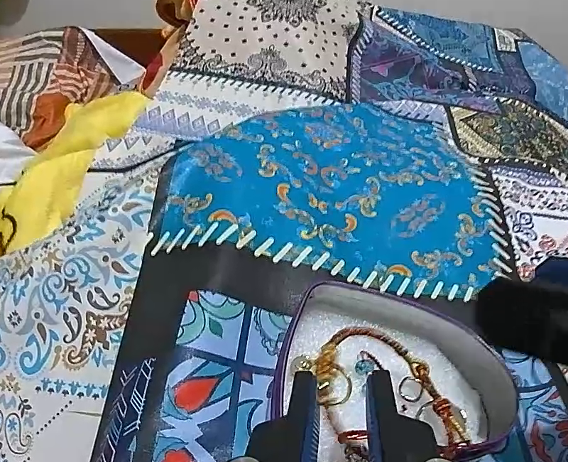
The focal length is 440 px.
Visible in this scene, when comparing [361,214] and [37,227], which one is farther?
[37,227]

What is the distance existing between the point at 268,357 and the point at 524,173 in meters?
0.268

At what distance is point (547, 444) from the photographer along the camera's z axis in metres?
0.157

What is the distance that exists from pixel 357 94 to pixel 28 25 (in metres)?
1.431

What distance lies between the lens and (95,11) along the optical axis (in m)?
1.288

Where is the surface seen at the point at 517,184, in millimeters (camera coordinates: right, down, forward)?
(182, -41, 308)

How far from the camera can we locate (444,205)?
0.901 feet

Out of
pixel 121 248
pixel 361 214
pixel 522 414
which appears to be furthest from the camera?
pixel 361 214

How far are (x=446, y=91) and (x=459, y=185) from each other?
0.371 meters

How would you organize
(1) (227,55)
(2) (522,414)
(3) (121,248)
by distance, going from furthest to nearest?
(1) (227,55) → (3) (121,248) → (2) (522,414)

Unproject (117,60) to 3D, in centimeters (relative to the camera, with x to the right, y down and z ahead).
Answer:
(-35.0, -35.3, 80.6)

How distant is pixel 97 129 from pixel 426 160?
32.5 cm

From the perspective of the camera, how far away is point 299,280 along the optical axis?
214 mm

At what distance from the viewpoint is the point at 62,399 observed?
182mm

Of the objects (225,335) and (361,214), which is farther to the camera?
(361,214)

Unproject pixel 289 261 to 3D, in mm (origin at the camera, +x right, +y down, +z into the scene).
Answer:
(3, 15, 220)

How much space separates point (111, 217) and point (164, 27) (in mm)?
692

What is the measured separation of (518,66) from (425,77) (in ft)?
0.768

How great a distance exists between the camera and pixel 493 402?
6.12 inches

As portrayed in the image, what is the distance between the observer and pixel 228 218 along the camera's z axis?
0.736ft

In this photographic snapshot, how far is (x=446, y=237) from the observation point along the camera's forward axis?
10.24 inches

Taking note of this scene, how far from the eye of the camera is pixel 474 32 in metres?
0.743
